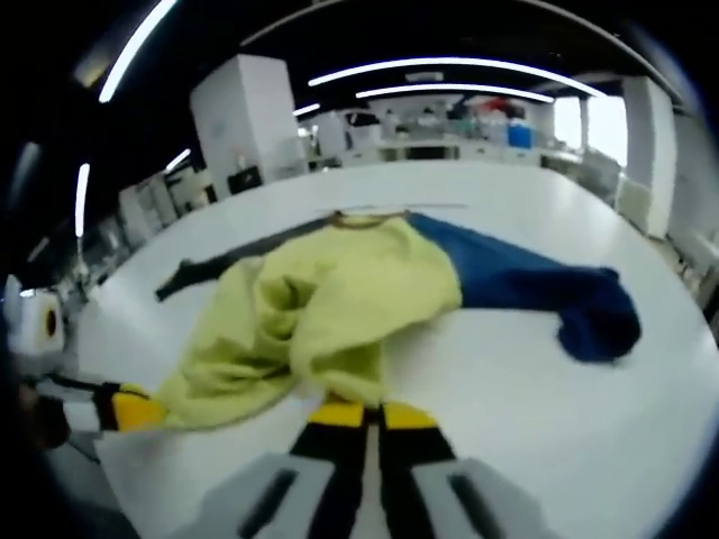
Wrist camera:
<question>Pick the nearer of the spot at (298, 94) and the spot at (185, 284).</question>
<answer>spot at (185, 284)</answer>
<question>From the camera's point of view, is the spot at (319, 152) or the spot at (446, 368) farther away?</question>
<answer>spot at (319, 152)</answer>
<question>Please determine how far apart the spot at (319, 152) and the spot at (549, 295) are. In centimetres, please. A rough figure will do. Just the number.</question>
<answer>266</answer>
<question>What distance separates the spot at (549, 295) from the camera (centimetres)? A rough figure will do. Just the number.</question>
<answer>16</answer>
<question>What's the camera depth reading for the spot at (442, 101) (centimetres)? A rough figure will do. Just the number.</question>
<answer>432</answer>
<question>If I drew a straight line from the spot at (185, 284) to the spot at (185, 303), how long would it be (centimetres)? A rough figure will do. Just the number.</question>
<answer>7</answer>
